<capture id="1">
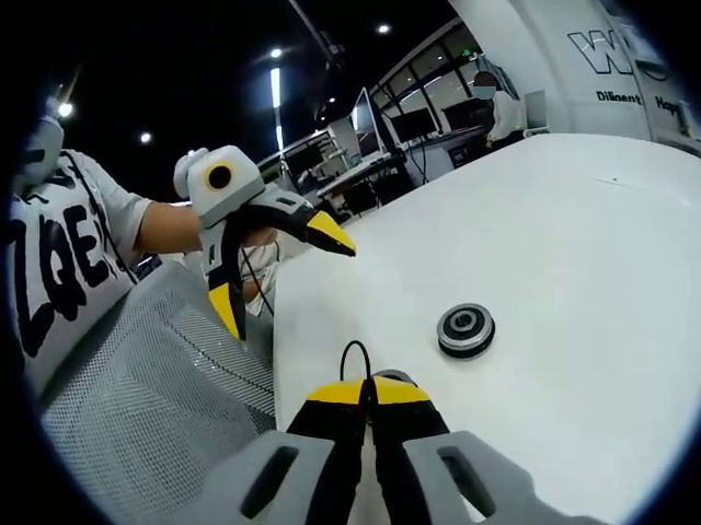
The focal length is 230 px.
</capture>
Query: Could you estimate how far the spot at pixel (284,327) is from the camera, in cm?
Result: 30.2 cm
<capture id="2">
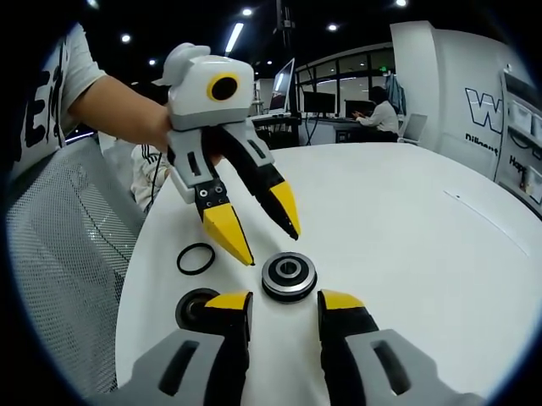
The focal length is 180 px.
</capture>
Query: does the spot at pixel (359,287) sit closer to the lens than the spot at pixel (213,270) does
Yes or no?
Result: yes
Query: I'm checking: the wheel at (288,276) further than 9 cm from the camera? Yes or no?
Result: yes
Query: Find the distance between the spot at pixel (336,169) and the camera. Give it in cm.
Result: 37.4 cm
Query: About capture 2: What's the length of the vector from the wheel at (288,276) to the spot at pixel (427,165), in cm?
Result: 60.0 cm
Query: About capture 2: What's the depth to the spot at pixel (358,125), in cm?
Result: 180.7 cm
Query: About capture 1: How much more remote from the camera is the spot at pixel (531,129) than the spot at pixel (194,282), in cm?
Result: 101.5 cm
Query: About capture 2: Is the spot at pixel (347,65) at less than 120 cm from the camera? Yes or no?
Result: no
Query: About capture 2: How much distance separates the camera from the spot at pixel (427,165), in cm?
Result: 43.0 cm
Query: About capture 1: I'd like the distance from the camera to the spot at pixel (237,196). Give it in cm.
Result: 19.5 cm
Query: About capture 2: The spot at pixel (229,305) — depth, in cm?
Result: 8.5 cm
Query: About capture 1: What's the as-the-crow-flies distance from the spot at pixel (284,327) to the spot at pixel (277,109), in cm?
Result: 413.2 cm
